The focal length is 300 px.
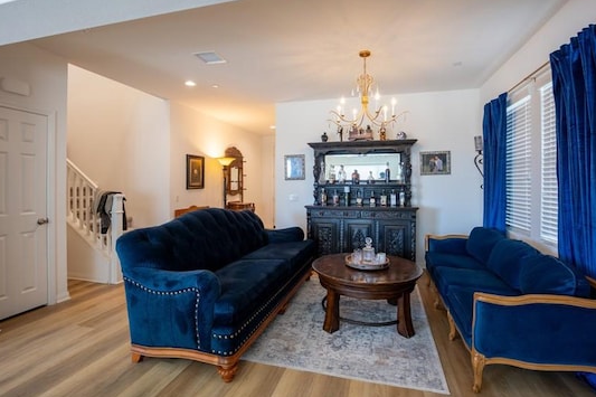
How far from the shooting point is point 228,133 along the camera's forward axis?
7.14m

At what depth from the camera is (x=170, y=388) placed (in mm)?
2079

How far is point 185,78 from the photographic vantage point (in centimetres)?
410

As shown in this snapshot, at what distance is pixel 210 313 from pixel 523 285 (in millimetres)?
2302

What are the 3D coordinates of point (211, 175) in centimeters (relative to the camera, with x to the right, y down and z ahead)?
(-183, -52, 648)

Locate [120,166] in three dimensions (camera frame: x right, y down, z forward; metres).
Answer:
(-3.15, -0.59, 5.41)

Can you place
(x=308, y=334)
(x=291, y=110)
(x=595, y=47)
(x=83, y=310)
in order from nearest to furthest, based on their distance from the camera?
(x=595, y=47), (x=308, y=334), (x=83, y=310), (x=291, y=110)

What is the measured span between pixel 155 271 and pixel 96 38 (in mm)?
2401

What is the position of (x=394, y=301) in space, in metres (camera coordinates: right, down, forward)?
(1.06, 1.12, 3.34)

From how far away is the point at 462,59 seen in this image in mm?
3417

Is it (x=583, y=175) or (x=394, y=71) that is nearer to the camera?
(x=583, y=175)

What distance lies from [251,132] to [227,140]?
4.74ft

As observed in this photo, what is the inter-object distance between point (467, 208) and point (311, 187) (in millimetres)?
2525

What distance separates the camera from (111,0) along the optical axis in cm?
180

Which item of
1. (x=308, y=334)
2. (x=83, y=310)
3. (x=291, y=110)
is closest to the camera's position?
(x=308, y=334)

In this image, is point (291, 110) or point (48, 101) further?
point (291, 110)

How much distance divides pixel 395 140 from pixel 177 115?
376 cm

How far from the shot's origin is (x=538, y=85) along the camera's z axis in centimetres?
284

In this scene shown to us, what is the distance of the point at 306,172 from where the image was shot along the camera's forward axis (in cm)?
530

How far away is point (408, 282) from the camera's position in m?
2.61

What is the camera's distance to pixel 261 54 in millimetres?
3292

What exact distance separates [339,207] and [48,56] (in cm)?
409

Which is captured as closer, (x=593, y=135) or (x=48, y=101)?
(x=593, y=135)
